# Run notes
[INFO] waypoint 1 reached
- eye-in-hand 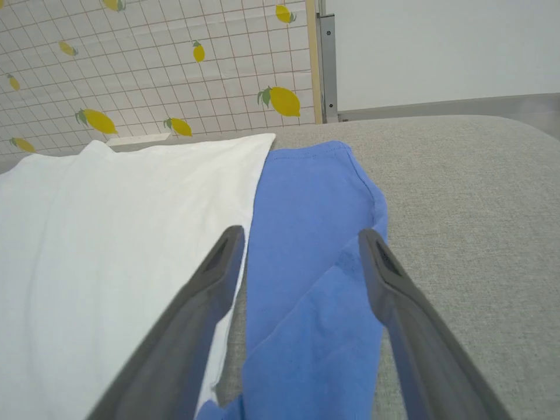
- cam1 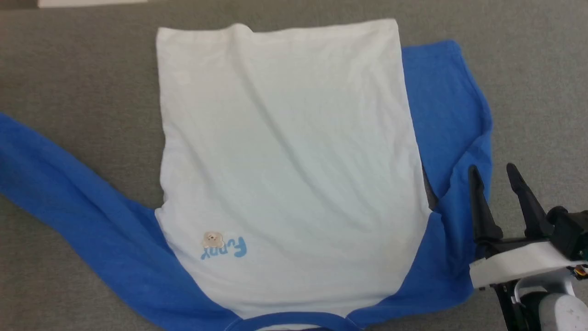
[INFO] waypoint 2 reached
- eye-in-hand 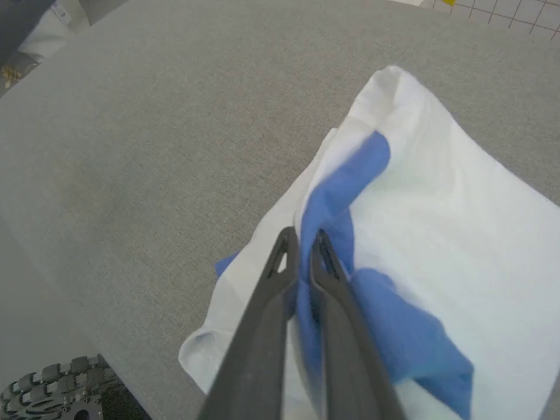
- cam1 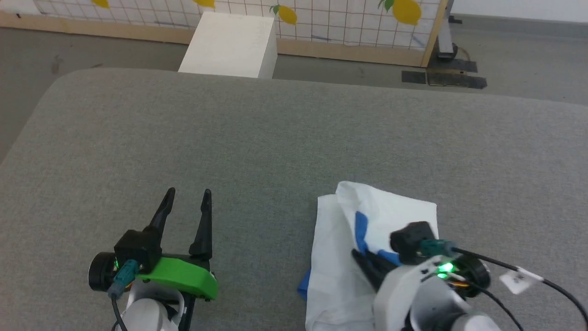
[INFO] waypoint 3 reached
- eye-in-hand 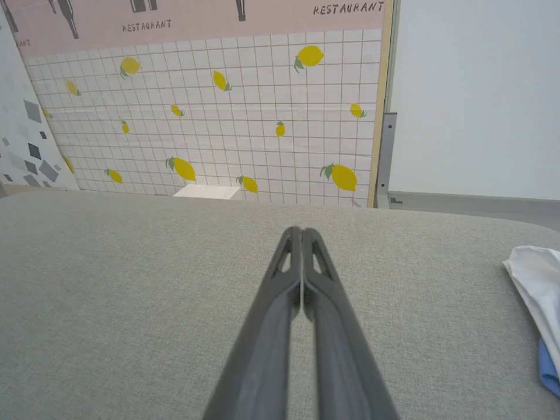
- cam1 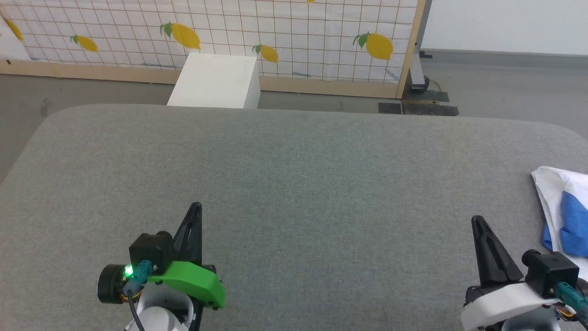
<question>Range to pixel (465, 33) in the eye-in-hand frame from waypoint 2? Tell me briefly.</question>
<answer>Close to 278 mm.</answer>
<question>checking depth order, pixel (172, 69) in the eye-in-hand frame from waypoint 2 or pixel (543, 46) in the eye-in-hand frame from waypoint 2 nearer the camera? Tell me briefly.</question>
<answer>pixel (543, 46) in the eye-in-hand frame from waypoint 2</answer>
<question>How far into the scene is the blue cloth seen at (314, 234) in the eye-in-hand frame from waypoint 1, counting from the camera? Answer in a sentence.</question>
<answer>The camera is 211 mm from the blue cloth seen at (314, 234) in the eye-in-hand frame from waypoint 1.</answer>
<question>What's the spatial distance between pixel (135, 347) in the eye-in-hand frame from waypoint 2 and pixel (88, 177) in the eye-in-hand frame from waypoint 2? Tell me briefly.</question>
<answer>Best guess: 171 mm.</answer>
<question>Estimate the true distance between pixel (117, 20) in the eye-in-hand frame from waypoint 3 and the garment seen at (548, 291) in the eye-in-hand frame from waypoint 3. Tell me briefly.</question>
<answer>Estimated: 1188 mm.</answer>
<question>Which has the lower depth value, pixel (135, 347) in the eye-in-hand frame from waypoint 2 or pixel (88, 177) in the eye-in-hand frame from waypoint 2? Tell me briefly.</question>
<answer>Pixel (135, 347) in the eye-in-hand frame from waypoint 2, it seems.</answer>
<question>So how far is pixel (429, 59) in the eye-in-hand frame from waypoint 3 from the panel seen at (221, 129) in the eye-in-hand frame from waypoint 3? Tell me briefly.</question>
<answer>Roughly 682 mm.</answer>
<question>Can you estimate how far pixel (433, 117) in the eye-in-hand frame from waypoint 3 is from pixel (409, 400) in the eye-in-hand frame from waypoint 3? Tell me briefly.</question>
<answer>They're about 928 mm apart.</answer>
